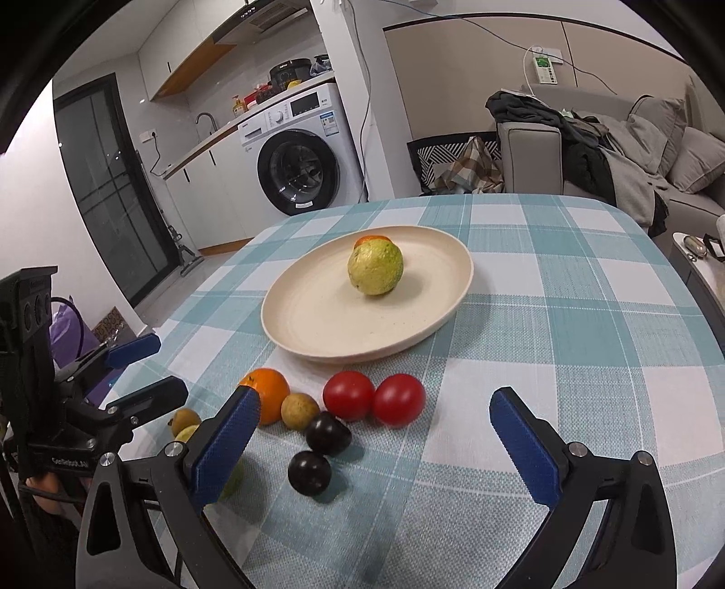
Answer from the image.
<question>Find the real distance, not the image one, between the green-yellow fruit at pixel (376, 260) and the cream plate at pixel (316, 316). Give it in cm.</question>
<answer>7.9cm</answer>
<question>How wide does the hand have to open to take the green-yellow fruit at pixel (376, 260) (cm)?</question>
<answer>4.7cm</answer>
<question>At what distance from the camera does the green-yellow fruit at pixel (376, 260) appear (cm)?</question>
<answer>22.2cm</answer>
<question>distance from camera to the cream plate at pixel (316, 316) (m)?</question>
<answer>0.255m</answer>
